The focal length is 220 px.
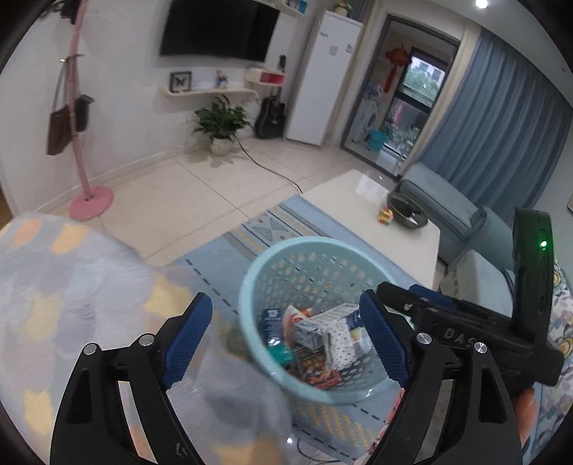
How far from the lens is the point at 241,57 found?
56.28 inches

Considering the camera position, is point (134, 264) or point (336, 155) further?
point (336, 155)

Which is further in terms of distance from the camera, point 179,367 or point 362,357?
point 362,357

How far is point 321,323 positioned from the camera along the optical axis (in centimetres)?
33.1

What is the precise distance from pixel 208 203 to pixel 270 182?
0.570 metres

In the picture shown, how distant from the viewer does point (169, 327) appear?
0.255 ft

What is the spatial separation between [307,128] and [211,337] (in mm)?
2626

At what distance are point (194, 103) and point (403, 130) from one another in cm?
359.2

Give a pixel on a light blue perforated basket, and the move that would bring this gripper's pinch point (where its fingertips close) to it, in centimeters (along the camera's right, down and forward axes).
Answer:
(251, 286), offset (-4.5, 2.8, 14.3)

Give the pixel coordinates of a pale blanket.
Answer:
[72,286]

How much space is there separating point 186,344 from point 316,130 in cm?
270.0

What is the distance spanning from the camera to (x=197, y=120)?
5.308ft

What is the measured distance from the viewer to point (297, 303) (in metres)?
0.464

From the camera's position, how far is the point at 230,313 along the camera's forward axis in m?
0.496

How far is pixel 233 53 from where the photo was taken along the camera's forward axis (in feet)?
4.387

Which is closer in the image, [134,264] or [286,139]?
[134,264]

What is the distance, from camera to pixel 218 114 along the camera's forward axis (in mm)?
1538

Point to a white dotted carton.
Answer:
(333, 329)

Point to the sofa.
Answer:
(476, 279)

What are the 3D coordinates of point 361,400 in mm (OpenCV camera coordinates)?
(87, 189, 193)

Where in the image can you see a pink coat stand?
[91, 202]

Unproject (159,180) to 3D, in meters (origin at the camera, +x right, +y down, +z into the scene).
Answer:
(-0.933, -0.420, 1.393)
